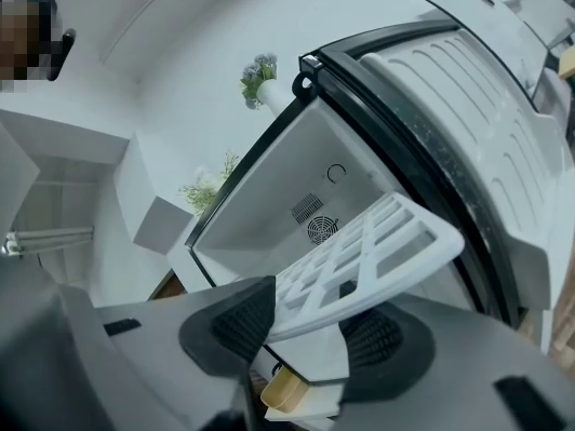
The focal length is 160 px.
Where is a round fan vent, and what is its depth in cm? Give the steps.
Position in the image: (322, 227)
Opposite edges: (309, 236), (332, 220)
Span in pixels = sqrt((332 - 309)**2 + (236 - 220)**2) = 28 px
True span ~ 7.3 cm
Distance = focal length * true span / span in pixels = 160 * 7.3 / 28 = 41.7 cm
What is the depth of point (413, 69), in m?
0.133
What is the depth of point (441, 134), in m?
0.108
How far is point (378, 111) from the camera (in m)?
0.120
